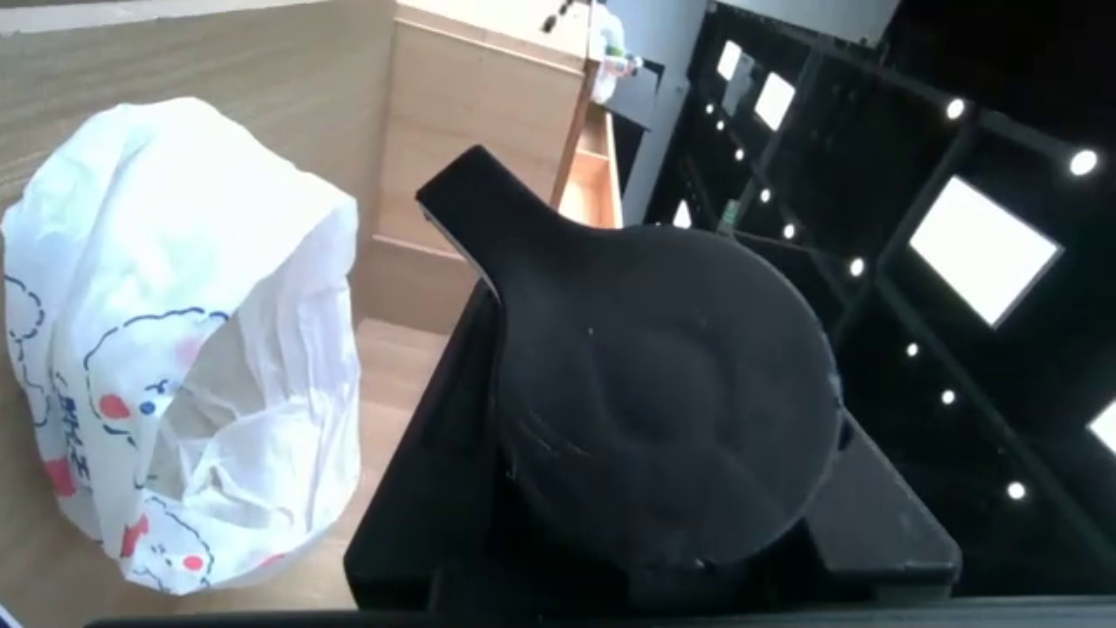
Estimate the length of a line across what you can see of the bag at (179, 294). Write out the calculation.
Real size ≈ 29.3 cm
Edge pixels: (177, 100), (184, 593)
Size in pixels = √((184 − 177)² + (593 − 100)²) = 493 px
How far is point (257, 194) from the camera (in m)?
0.301
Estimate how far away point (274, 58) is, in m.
0.454
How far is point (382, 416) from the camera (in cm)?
74.3
